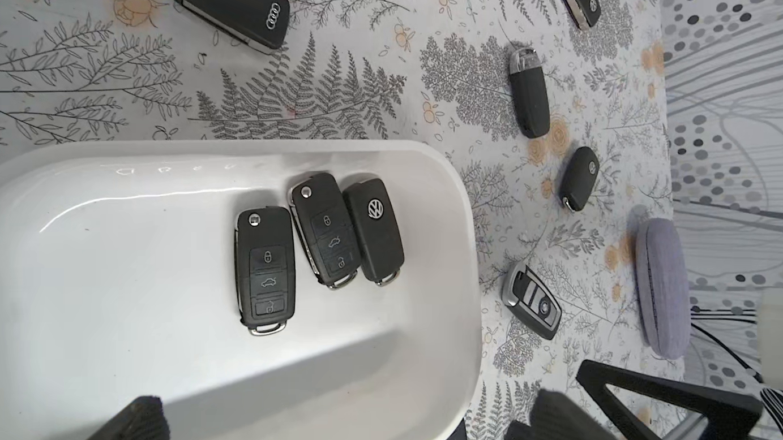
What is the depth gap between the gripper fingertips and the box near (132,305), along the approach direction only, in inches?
That'd be 3.5 inches.
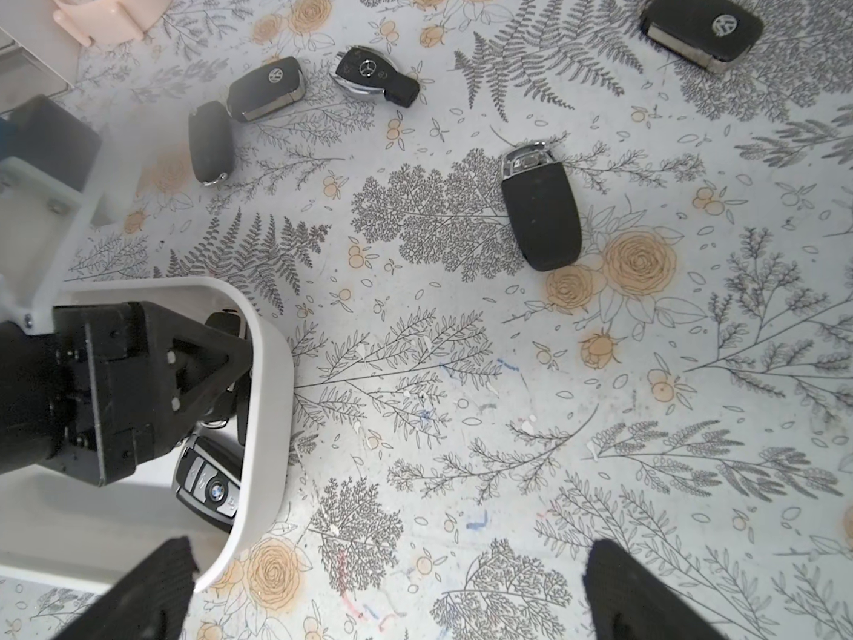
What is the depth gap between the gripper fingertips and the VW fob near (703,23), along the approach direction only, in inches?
That'd be 9.4 inches.
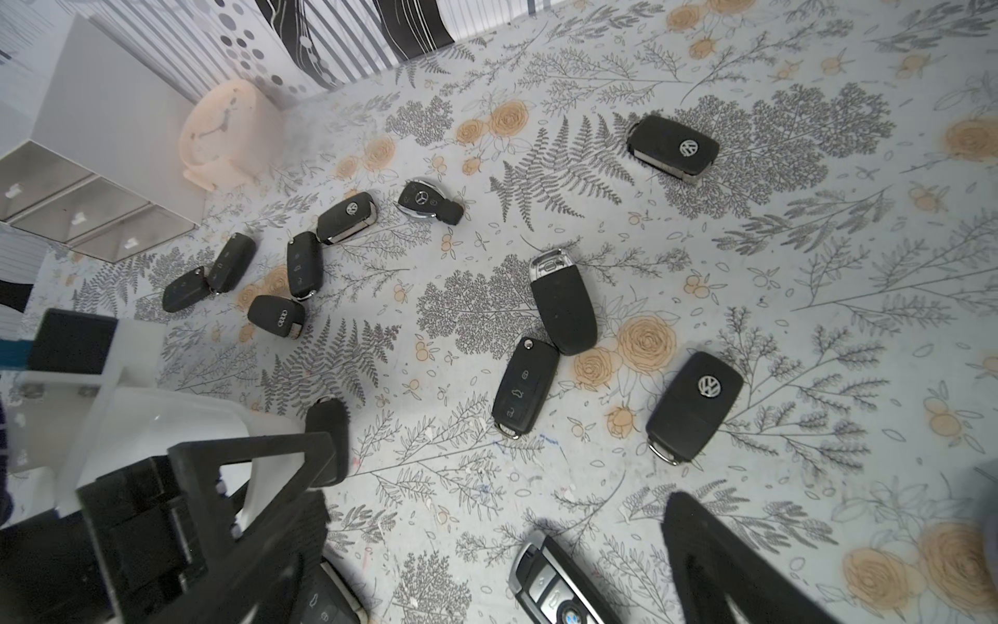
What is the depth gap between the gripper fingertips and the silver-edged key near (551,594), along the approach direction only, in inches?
That'd be 2.3 inches.
